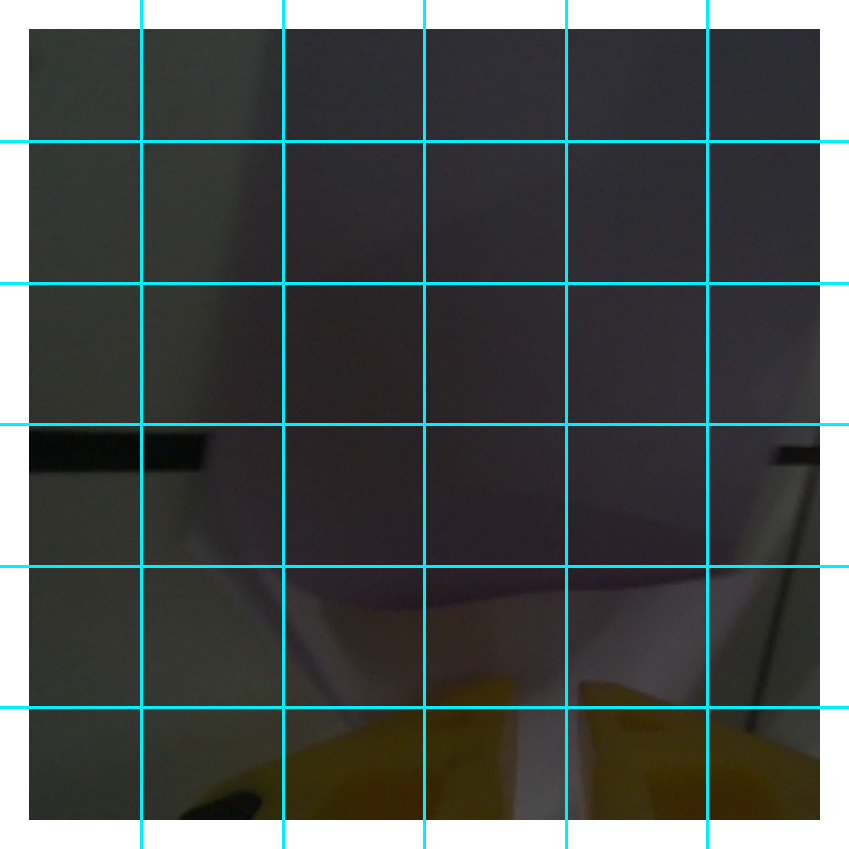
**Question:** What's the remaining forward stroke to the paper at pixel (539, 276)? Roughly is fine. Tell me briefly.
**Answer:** Around 0.03 metres to go.

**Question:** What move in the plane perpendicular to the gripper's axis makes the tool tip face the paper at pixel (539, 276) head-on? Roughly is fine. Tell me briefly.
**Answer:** You'd go 0.00 metres to the left and 0.05 metres up.

